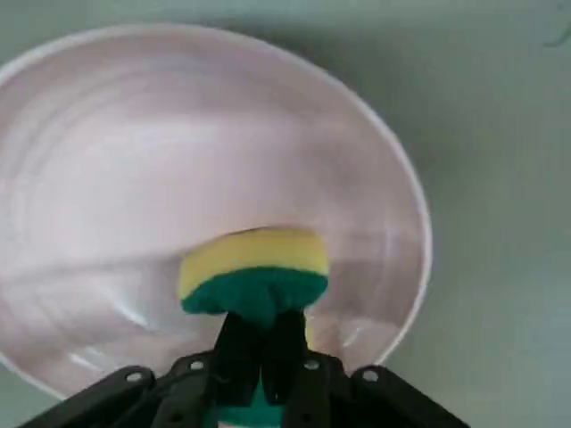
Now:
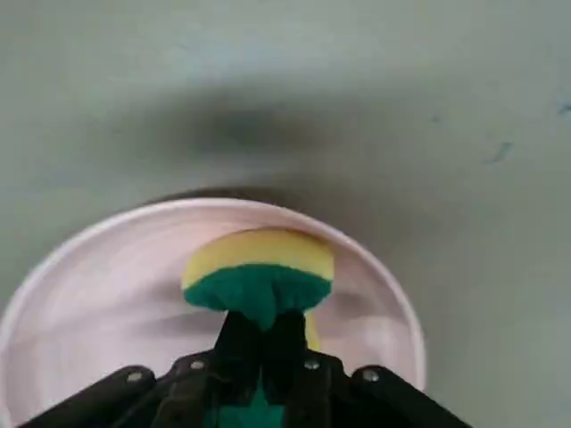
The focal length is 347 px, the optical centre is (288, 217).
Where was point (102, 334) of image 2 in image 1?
[63, 206]
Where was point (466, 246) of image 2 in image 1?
[496, 152]
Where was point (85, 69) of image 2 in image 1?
out of view
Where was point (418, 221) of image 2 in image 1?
[448, 112]
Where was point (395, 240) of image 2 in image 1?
[417, 132]
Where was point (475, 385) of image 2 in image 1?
[469, 313]
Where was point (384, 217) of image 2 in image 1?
[409, 100]
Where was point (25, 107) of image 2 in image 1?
out of view
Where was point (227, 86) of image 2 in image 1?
out of view
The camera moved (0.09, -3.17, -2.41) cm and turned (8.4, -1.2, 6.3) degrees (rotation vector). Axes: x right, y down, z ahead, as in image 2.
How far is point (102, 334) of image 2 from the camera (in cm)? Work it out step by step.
Same point in image 1: (63, 206)
Lens distortion: small
With the camera's turn undone = (63, 206) rotated by (-8.4, 1.2, -6.3) degrees = (74, 281)
Parallax in y = 281 - 334 = -53 px
Pixels from centre = 281 - 217 = 64 px
Depth = (focal length * move down - pixels from centre * move ahead) / parallax = (347 * (-3.17) - 64 * (-2.41)) / (-53) = (-1099.99 - (-154.24)) / (-53) = -945.75 / (-53) = 17.8 cm
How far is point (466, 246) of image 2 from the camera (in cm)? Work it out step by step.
Same point in image 1: (496, 152)
Lens distortion: small
With the camera's turn undone = (496, 152) rotated by (-8.4, 1.2, -6.3) degrees = (496, 181)
Parallax in y = 181 - 246 = -65 px
Pixels from centre = 181 - 217 = -36 px
Depth = (focal length * move down - pixels from centre * move ahead) / parallax = (347 * (-3.17) - (-36) * (-2.41)) / (-65) = (-1099.99 - 86.76) / (-65) = -1186.75 / (-65) = 18.3 cm
